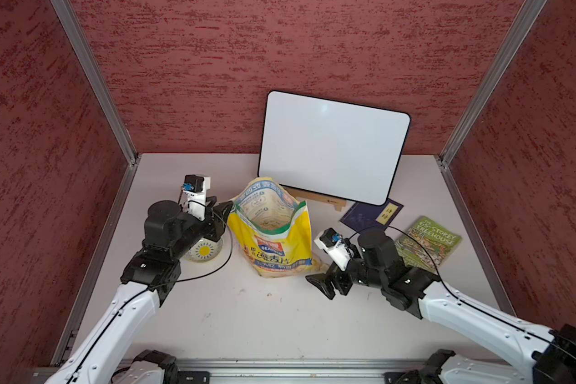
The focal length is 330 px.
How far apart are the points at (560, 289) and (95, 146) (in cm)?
131.3
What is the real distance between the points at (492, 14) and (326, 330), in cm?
94.3
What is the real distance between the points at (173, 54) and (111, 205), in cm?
55.5
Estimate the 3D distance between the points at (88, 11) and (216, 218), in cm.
67.7
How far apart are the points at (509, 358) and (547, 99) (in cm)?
67.3
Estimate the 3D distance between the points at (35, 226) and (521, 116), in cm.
127.4
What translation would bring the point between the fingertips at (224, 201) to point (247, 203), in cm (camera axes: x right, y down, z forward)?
5.1, 0.8, 6.3
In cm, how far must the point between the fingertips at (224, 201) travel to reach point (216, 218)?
10.6
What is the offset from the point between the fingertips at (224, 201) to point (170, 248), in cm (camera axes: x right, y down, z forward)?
-6.6, 7.5, -19.3
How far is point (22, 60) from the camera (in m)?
0.73
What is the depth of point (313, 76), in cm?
101.4
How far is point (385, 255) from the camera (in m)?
0.62
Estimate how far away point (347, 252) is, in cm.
71.2
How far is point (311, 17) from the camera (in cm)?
87.2
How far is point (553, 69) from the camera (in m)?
0.81
